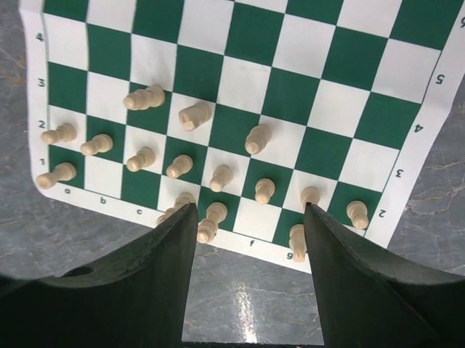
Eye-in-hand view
sideways alignment to the board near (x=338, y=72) (cm) ... right 6.4
forward reach from the jaw tips to the board (cm) ... 11.9
